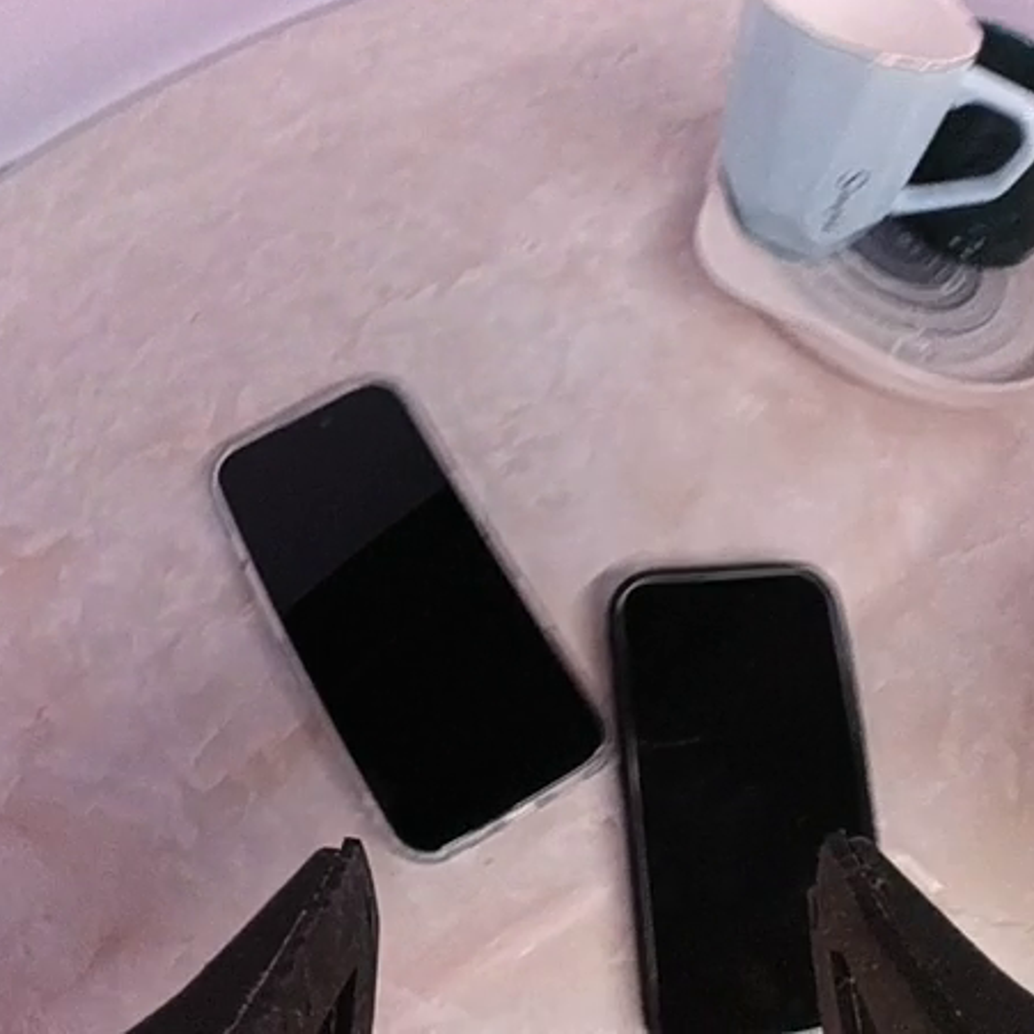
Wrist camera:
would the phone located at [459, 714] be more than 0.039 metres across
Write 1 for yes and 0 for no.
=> 1
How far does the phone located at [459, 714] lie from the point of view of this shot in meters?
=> 0.228
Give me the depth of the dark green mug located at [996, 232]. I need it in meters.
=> 0.309
